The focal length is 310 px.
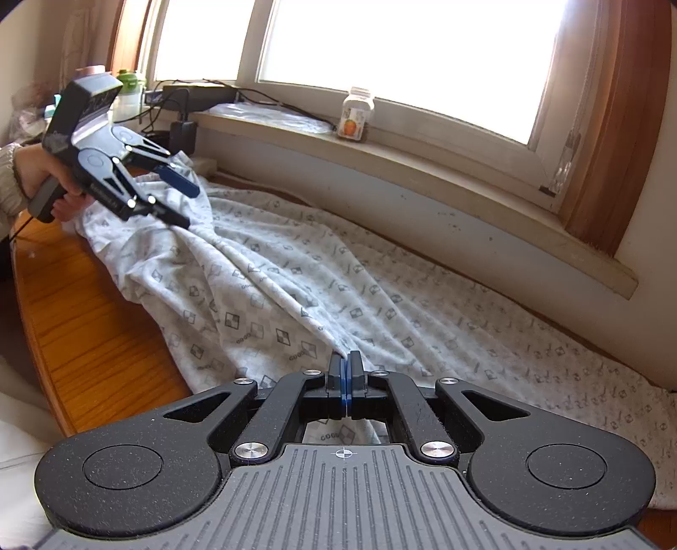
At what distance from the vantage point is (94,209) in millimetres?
296

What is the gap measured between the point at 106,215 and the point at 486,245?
18.99 inches

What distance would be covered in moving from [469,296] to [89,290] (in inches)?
15.55

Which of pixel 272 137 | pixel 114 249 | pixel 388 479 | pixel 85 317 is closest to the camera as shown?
pixel 388 479

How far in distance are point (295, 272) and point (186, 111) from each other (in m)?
0.467

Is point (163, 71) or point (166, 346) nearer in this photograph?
point (166, 346)

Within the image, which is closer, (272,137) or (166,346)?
(166,346)

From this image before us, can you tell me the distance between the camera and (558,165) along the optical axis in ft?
1.179

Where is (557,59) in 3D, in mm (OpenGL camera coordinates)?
(310, 332, -295)

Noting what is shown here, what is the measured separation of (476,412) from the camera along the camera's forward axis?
69 millimetres

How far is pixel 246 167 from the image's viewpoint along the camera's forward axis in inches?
21.36

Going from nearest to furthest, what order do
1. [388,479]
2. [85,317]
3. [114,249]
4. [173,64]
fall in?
[388,479]
[85,317]
[114,249]
[173,64]

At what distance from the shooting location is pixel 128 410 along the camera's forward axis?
0.151m

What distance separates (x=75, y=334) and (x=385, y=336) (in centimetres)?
25.6

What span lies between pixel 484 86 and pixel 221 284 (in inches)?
18.82

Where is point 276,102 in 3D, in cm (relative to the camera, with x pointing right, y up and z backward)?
(-13.8, 36.5, -54.6)

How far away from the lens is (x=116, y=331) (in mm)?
196

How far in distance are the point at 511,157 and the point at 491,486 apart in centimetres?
47.4

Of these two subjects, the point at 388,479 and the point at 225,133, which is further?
the point at 225,133

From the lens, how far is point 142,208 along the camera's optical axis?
0.235 m

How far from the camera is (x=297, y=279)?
11.73 inches

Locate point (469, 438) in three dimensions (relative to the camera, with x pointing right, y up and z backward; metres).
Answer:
(0.029, -0.036, -0.064)

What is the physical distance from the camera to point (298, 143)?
0.423m
